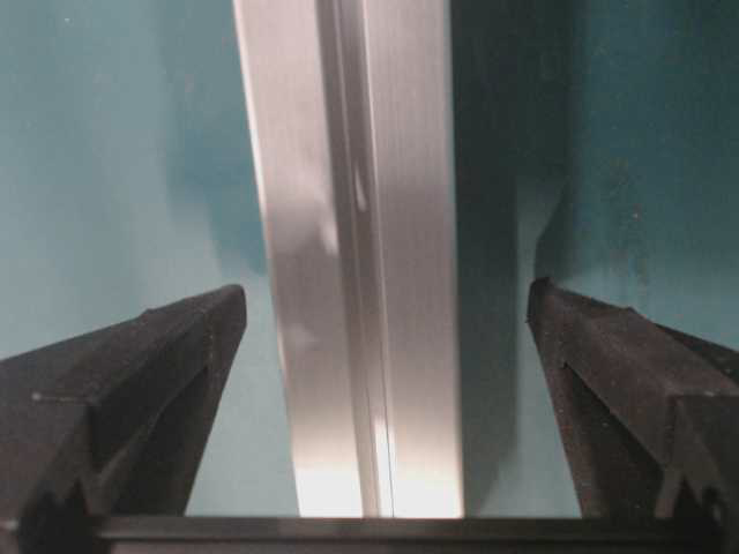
- distance from camera to pixel (87, 212)?
A. 3.1 in
B. 6.7 in
- B
- I'd like the distance from the camera to the rail @ (359, 231).
A. 2.5 in
B. 25.4 in
C. 5.4 in
D. 11.8 in
- C
- Along the viewing direction, how far away is pixel (580, 435)?
A. 25.7 in
B. 11.8 in
C. 5.4 in
- C
- Estimate the distance that separates pixel (580, 435) and pixel (260, 508).
A. 37.5 in
B. 8.4 in
C. 17.7 in
D. 4.0 in
- D
